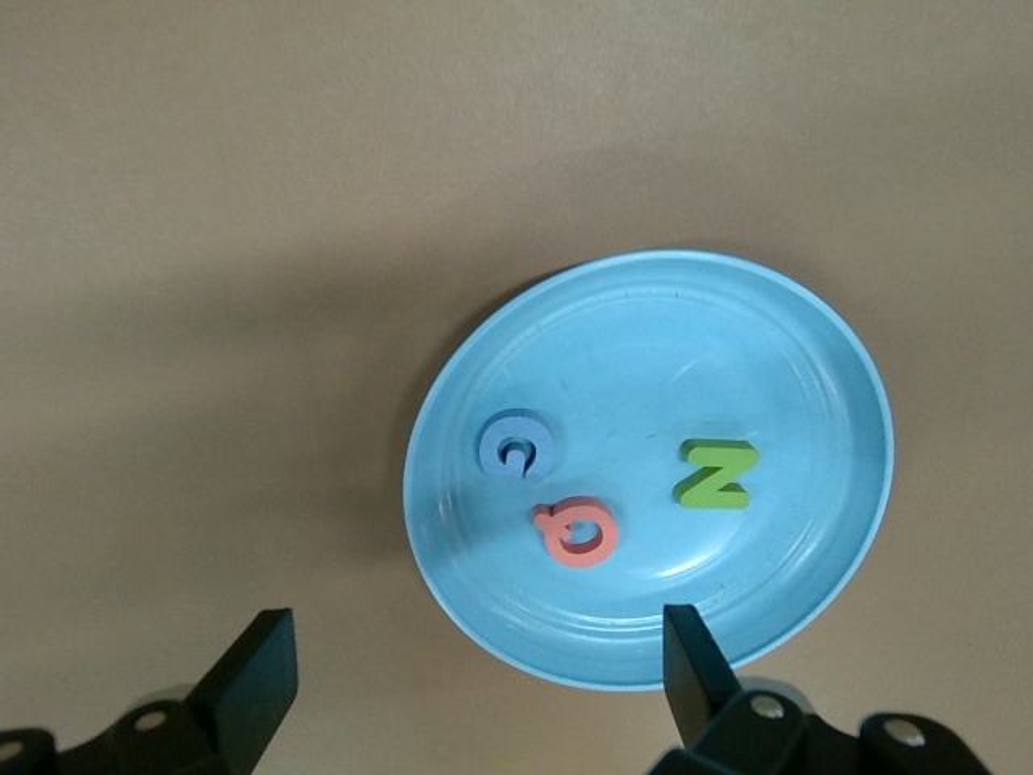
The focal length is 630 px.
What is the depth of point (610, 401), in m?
0.258
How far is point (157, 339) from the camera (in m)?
0.244
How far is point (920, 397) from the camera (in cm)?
26.9
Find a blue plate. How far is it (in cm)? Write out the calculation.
Location: (807, 357)
Opposite edges: (408, 536), (887, 402)
Span in pixels = √((887 − 408)² + (536 − 402)²) = 497 px
Physical span ≈ 19.4 cm
Distance = focal length × physical span / span in pixels = 630 × 19.4 / 497 = 24.6 cm
